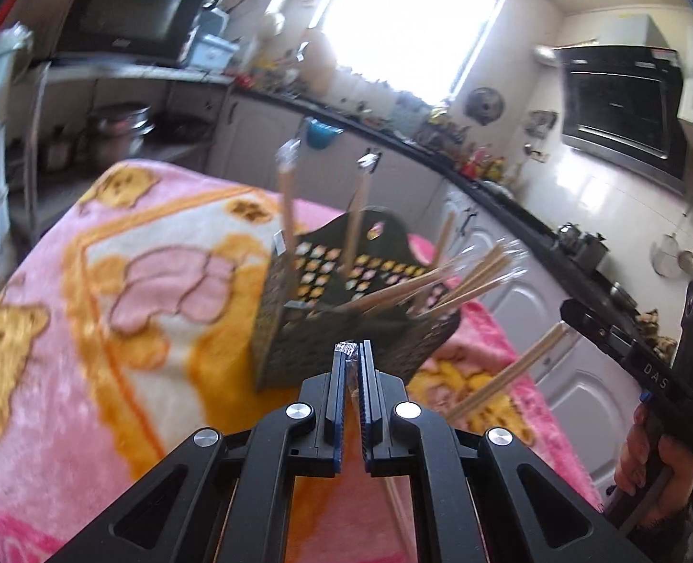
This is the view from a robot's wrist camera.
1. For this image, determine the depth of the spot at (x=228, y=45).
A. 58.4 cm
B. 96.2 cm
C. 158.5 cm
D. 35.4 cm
B
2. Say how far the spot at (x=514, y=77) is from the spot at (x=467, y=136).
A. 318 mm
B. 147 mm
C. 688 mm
C
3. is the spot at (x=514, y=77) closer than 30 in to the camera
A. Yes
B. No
B
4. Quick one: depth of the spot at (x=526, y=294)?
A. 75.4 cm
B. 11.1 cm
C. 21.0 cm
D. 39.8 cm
A
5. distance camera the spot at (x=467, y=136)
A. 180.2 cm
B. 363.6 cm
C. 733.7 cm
A
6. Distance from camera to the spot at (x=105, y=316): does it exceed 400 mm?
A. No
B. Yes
A
